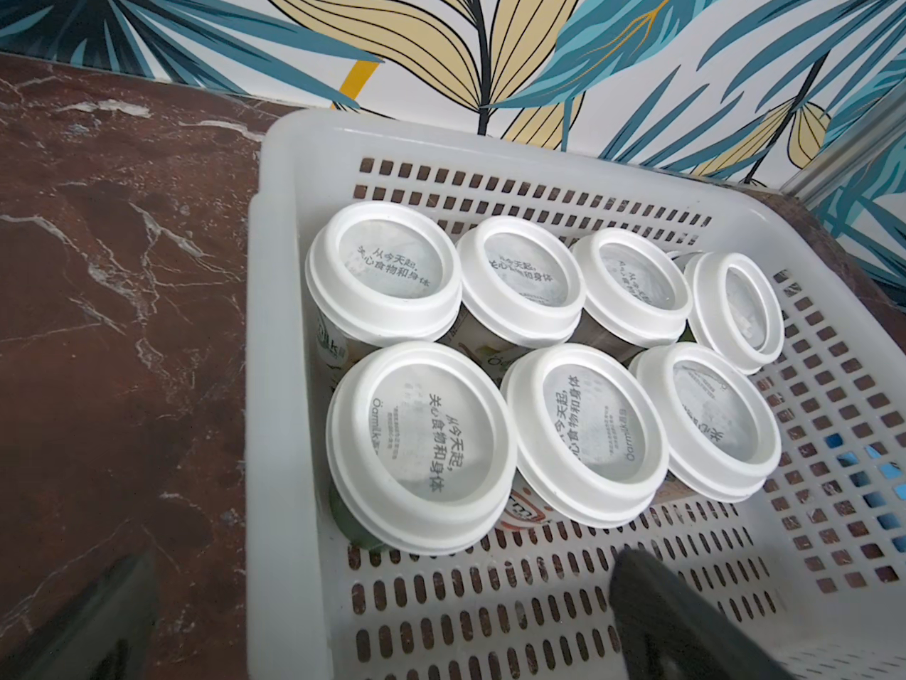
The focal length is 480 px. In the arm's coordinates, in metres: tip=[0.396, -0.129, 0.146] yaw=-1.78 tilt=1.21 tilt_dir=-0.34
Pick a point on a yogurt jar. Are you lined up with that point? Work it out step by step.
Yogurt jar: pixel (418, 418)
Spot straight below the gripper: (272, 655)
Error right in the picture ≈ 0.033 m
Error up in the picture ≈ 0.064 m
Picture right, in the arm's axes = (cos(yaw), sin(yaw)) = (cos(-1.78), sin(-1.78)) = (-0.208, -0.978)
Picture up, in the arm's axes = (-sin(yaw), cos(yaw)) = (0.978, -0.208)
Move = error right × picture right + error up × picture up = 0.033 × (-0.208, -0.978) + 0.064 × (0.978, -0.208) = (0.056, -0.046) m
Goal = tip + move = (0.396, -0.129) + (0.056, -0.046) = (0.452, -0.175) m
Length of the move = √(0.056² + (-0.046)²) = 0.072 m
Lined up (within 0.02 m)? 0.072 ≥ 0.02, so no
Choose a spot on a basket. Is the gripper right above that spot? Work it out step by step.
Basket: pixel (888, 566)
Spot straight below the gripper: (272, 655)
Error right in the picture ≈ 0.312 m
Error up in the picture ≈ 0.043 m
Picture right, in the arm's axes = (cos(yaw), sin(yaw)) = (cos(-1.78), sin(-1.78)) = (-0.208, -0.978)
Picture up, in the arm's axes = (-sin(yaw), cos(yaw)) = (0.978, -0.208)
Move = error right × picture right + error up × picture up = 0.312 × (-0.208, -0.978) + 0.043 × (0.978, -0.208) = (-0.023, -0.314) m
Goal = tip + move = (0.396, -0.129) + (-0.023, -0.314) = (0.373, -0.443) m
Length of the move = √((-0.023)² + (-0.314)²) = 0.315 m
Lined up (within 0.02 m)? 0.315 ≥ 0.02, so no
